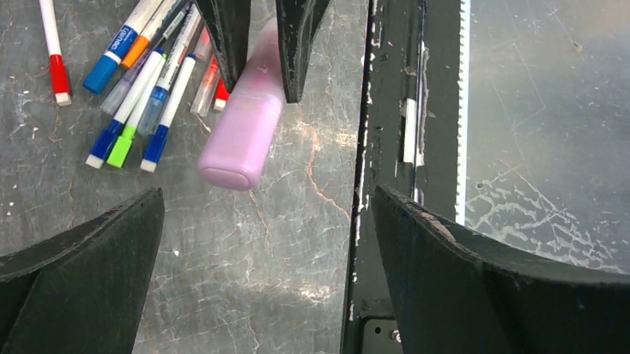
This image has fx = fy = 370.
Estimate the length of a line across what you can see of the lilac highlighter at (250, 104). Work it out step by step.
Actual span ≈ 2.2 cm
Edge pixels: (230, 95), (279, 118)
Apparent span = √((279 − 230)² + (118 − 95)²) = 54 px
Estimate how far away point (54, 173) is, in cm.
29.6
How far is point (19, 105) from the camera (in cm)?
29.5
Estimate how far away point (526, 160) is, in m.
0.43
